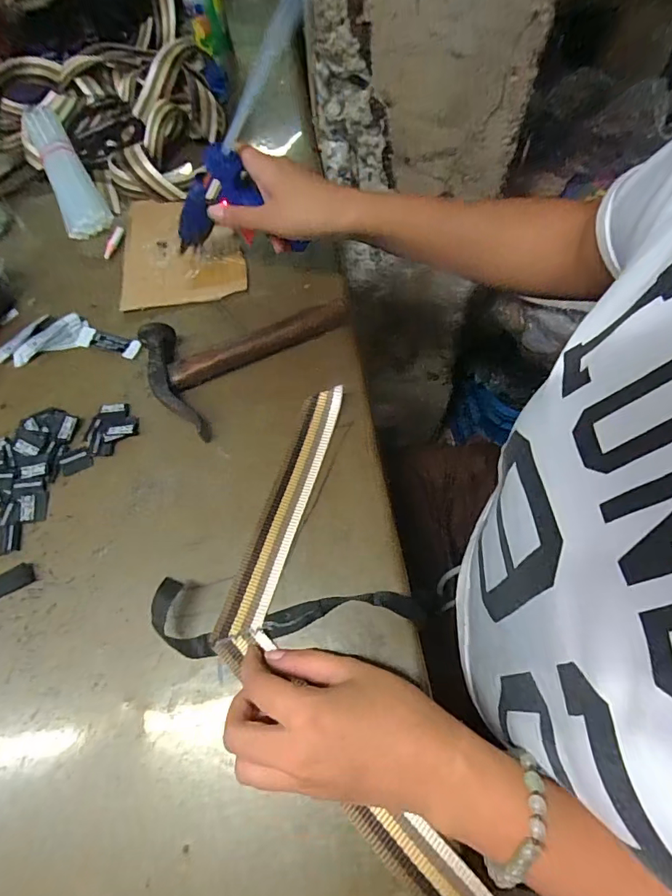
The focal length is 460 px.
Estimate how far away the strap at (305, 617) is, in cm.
31.1
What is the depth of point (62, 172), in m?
0.514
